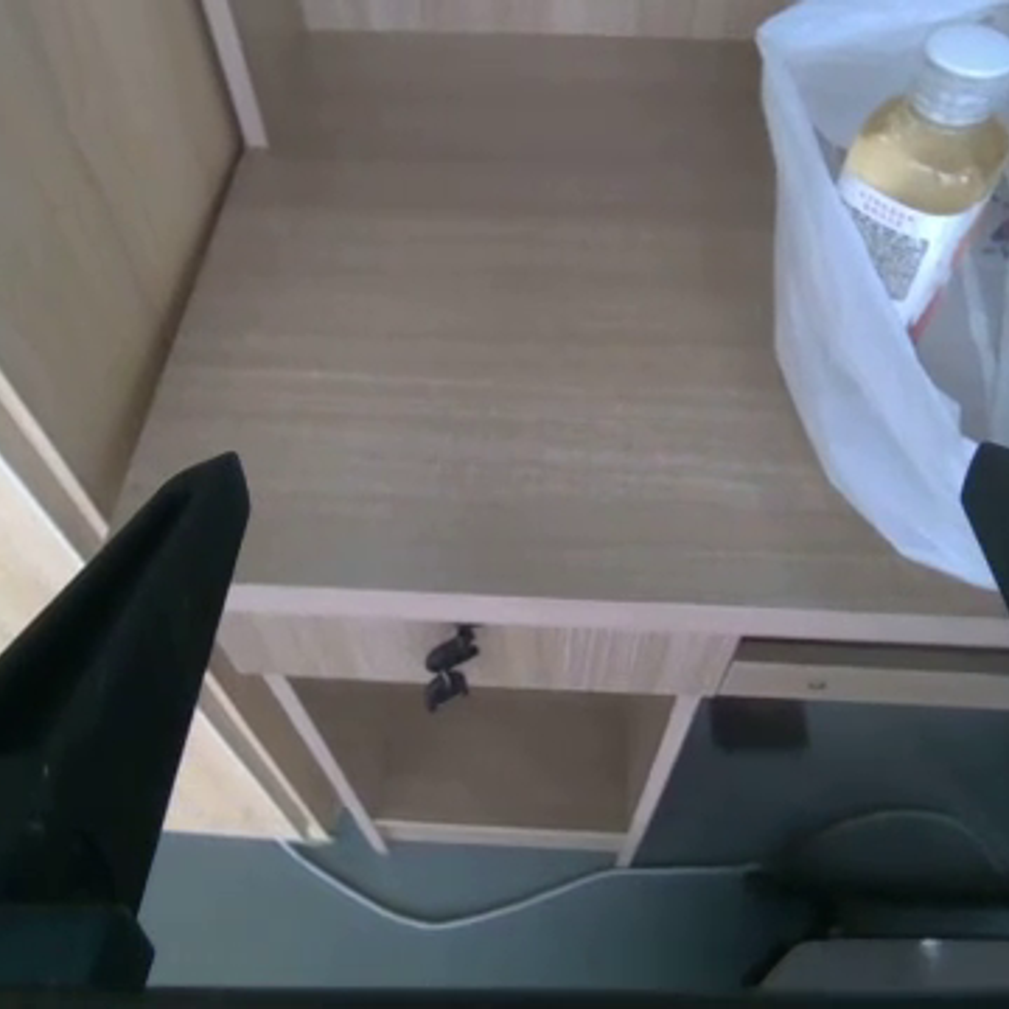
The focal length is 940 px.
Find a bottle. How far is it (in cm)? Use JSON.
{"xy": [929, 149], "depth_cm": 37.9}
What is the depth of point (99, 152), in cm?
44.6
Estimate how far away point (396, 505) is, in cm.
45.4
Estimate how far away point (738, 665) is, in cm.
51.7
